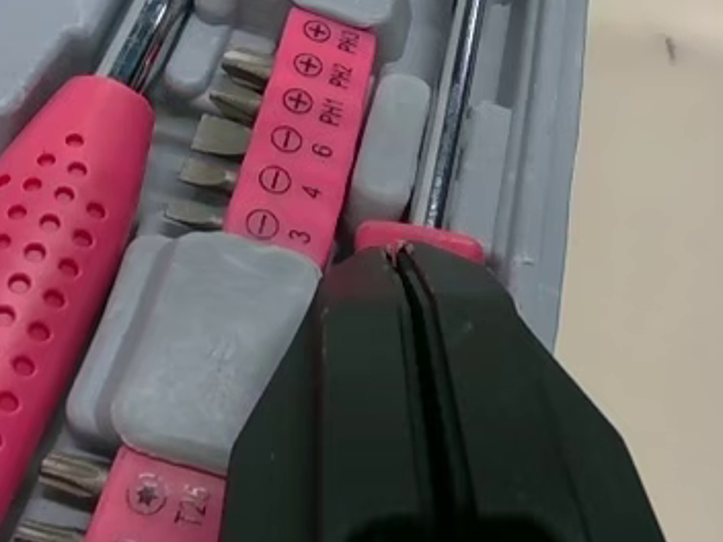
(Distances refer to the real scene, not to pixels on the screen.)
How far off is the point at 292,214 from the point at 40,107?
0.142 feet

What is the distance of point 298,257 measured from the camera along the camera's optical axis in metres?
0.116

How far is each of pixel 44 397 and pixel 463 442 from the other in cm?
6.3

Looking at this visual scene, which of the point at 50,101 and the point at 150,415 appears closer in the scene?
the point at 150,415

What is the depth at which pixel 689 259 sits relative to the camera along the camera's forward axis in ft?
0.508

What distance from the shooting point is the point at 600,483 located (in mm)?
63

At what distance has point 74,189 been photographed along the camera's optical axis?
0.113 m

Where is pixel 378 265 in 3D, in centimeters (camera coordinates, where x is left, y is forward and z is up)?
(-0.2, 9.7, 0.1)

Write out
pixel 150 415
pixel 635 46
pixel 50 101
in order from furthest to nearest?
1. pixel 635 46
2. pixel 50 101
3. pixel 150 415

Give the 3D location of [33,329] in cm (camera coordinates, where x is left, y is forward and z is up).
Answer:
(4.3, 10.6, -0.8)

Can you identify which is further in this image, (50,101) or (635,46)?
(635,46)

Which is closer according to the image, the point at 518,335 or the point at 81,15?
the point at 518,335

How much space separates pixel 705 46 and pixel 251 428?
160mm

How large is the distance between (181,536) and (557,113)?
8.9 cm

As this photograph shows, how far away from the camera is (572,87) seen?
0.141 meters

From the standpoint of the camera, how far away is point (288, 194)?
12.2 centimetres

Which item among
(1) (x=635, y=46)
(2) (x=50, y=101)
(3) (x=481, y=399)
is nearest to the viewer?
(3) (x=481, y=399)

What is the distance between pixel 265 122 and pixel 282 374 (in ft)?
0.190

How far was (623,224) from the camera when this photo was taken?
6.09 inches

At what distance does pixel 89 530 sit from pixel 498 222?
2.85 inches

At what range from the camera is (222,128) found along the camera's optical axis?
0.128m

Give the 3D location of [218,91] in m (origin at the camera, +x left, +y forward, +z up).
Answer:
(0.024, 0.131, 0.030)

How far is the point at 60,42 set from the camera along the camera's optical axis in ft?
0.407
